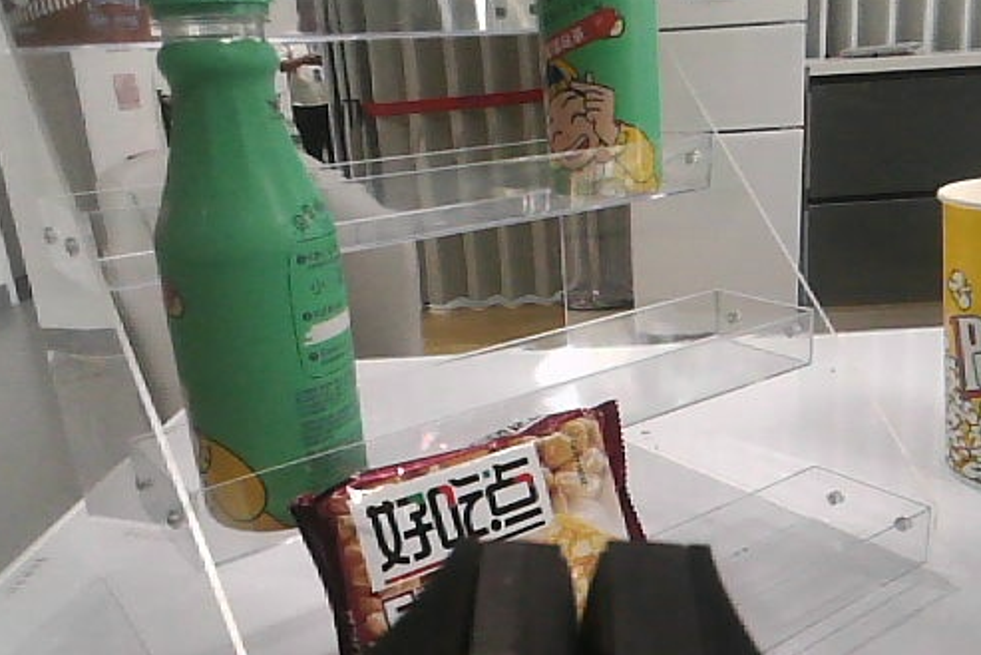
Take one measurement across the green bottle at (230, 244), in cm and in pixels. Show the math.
True size ≈ 6.4 cm
Endpoints: (155, 257), (336, 227)
Apparent size = √((336 − 155)² + (257 − 227)²) = 183 px
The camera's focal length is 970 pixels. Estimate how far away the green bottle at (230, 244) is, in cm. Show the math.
Distance from the camera = focal length × true size ÷ apparent size = 970 × 6.4 ÷ 183 = 33.9 cm
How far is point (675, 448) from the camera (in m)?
0.69
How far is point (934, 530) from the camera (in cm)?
55.7
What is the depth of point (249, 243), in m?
0.35
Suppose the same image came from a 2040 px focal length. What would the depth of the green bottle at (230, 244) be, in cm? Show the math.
Distance from the camera = focal length × true size ÷ apparent size = 2040 × 6.4 ÷ 183 = 71.3 cm
